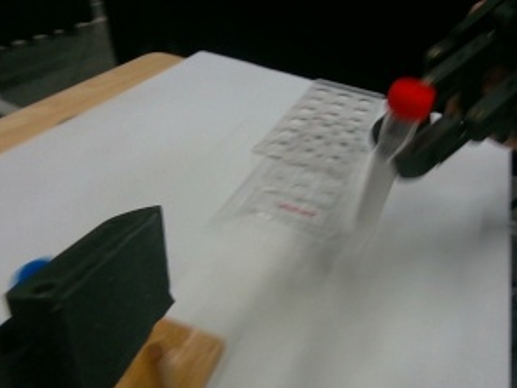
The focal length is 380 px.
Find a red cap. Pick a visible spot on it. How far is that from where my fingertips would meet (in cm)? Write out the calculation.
Where the fingertips would meet: at (340, 234), depth: about 11.4 cm
Red cap: at (411, 96), depth: about 17.7 cm
Ahead = object depth - fingertip depth = 17.7 - 11.4 = 6.3 cm
Right of the fingertips: about 3.9 cm
Down from the fingertips: about -6.0 cm
Distance = sqrt(ahead^2 + right^2 + down^2) = sqrt(6.3^2 + 3.9^2 + (-6.0)^2) = 9.5 cm
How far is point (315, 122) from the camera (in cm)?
35.3
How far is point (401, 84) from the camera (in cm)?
18.1
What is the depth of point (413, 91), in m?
0.178
